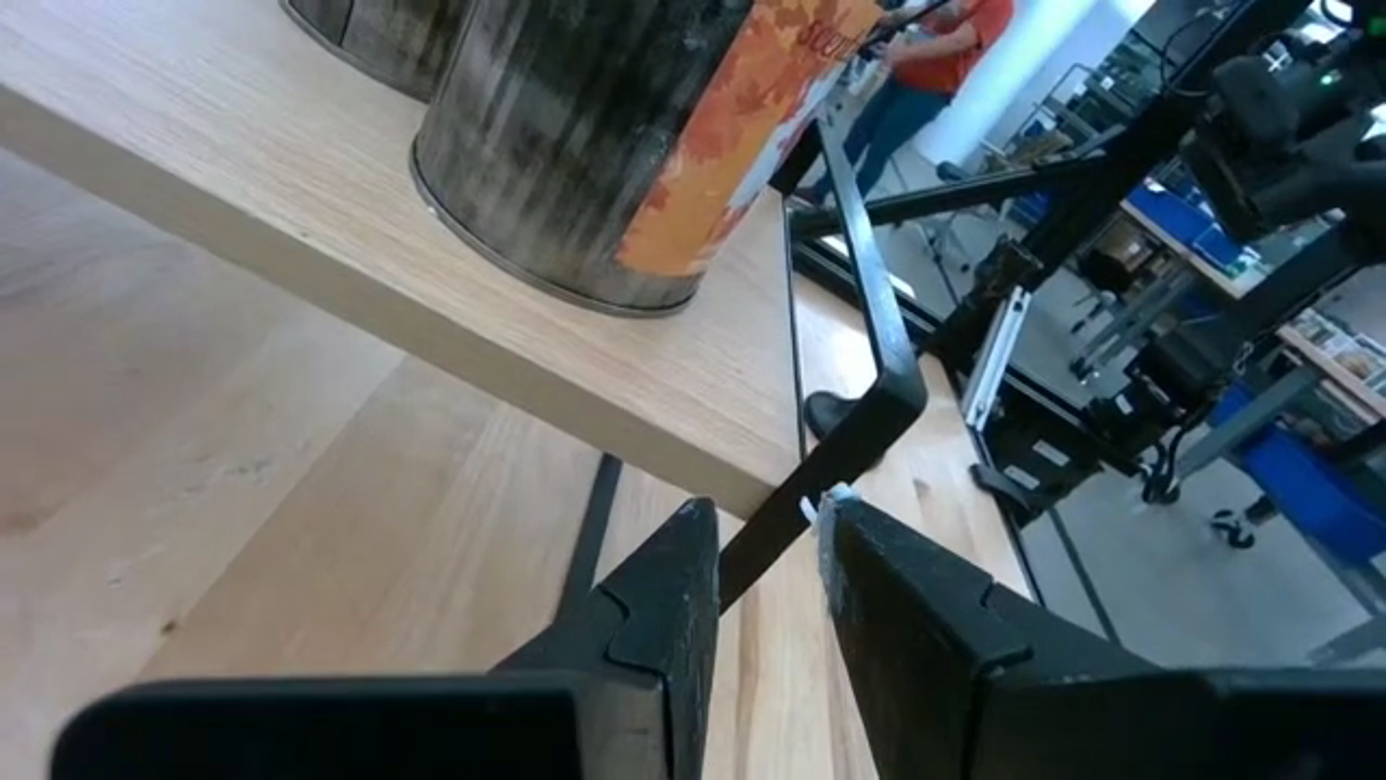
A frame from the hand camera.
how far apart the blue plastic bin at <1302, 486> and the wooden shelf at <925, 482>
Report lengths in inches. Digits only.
157.0
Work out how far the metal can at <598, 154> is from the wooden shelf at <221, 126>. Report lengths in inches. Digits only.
2.7
